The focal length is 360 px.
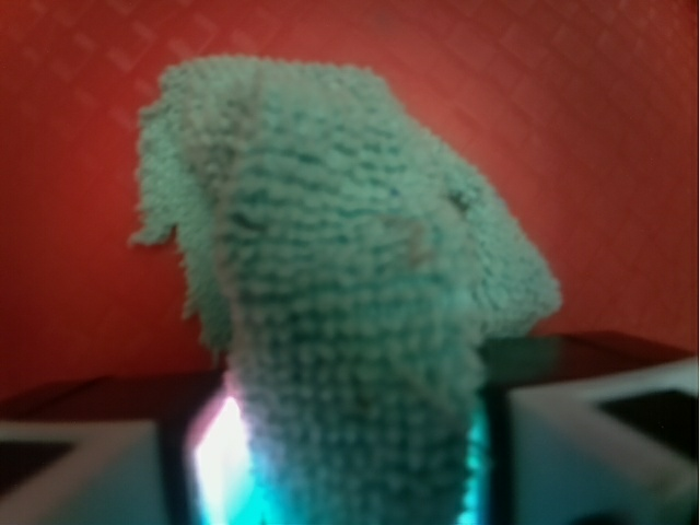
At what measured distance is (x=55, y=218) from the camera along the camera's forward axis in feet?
0.22

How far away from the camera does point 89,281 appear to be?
6.7cm

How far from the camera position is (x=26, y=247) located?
66 mm

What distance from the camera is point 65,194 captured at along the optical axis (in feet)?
0.22

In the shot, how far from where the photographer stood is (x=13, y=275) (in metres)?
0.07

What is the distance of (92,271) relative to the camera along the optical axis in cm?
6.7
